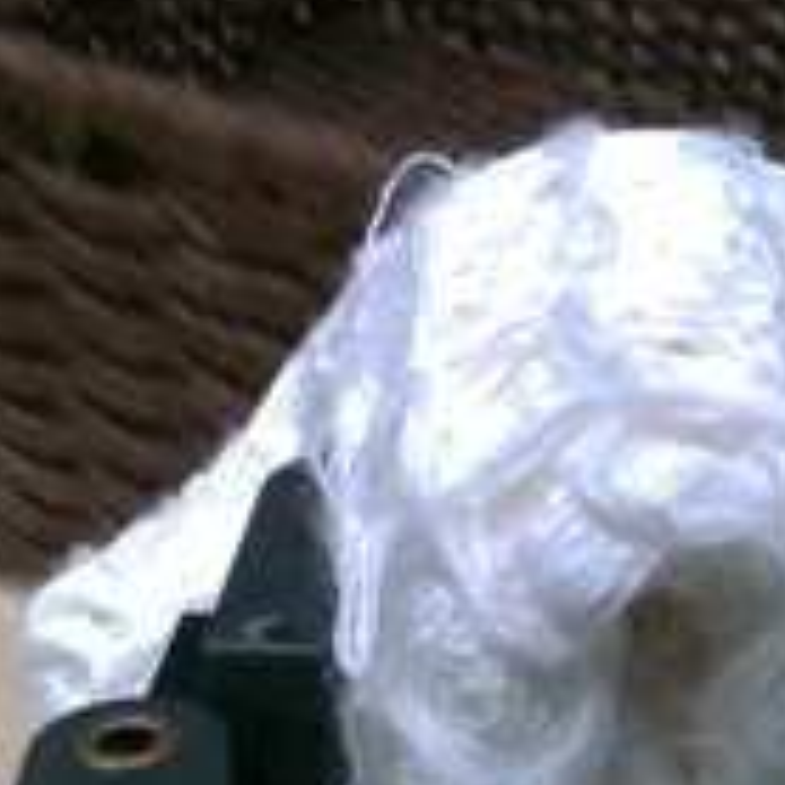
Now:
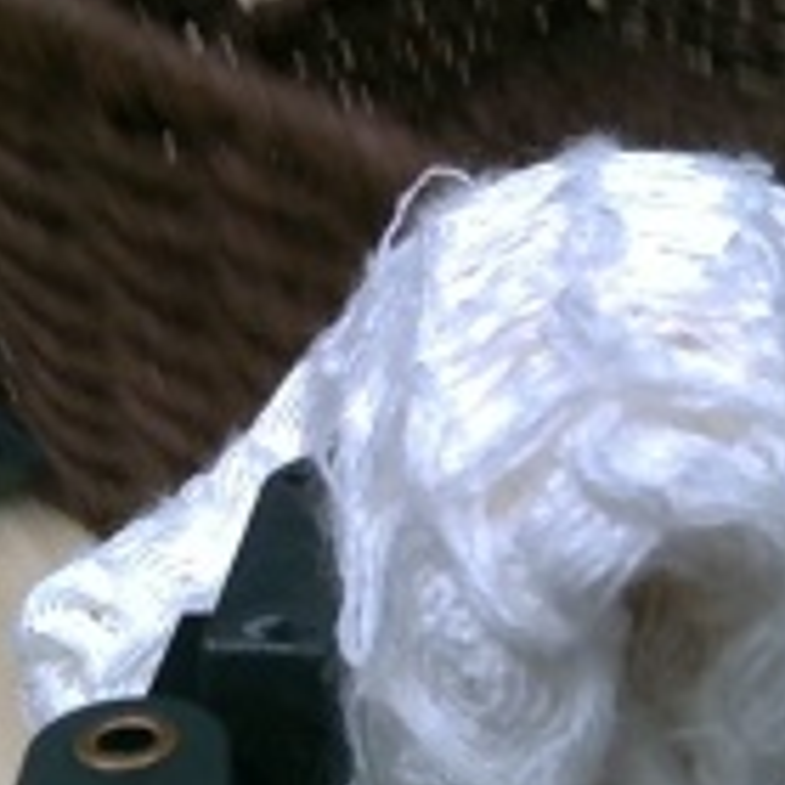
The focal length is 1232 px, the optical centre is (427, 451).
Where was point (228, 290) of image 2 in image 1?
out of view
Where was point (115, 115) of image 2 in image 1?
out of view
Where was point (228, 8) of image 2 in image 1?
out of view
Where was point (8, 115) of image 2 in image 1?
out of view
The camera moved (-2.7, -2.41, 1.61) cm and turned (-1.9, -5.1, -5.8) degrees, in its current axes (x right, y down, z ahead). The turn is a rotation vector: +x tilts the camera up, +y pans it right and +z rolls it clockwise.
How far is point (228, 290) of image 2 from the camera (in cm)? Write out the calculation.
Match in image 1: out of view, so can't triangulate
Depth ~ 17.6 cm
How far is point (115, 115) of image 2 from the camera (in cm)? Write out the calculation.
Match in image 1: out of view, so can't triangulate
Depth ~ 16.8 cm
